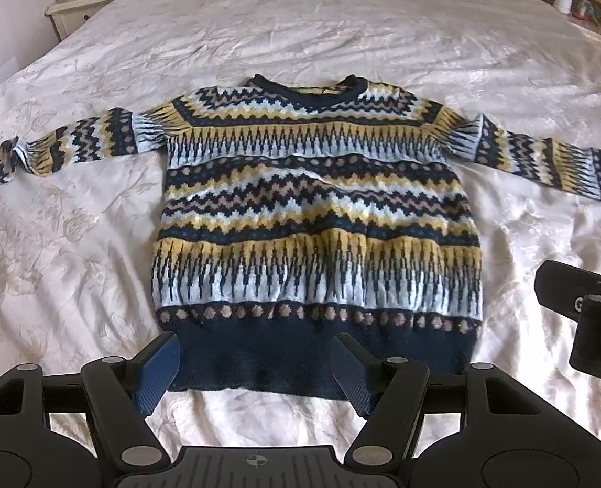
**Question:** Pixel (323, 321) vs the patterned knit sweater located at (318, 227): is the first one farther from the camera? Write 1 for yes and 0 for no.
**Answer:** 0

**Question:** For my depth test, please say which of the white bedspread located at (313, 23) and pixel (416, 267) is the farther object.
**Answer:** Farther: the white bedspread located at (313, 23)

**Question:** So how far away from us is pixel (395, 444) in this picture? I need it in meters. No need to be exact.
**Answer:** Approximately 0.06 m.

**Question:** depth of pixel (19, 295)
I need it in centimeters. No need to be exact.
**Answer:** About 35 cm.

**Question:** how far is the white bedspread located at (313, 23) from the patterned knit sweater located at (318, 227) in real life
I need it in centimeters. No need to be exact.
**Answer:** ~66 cm

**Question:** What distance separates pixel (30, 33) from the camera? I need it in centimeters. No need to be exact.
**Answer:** I'd say 132 cm.

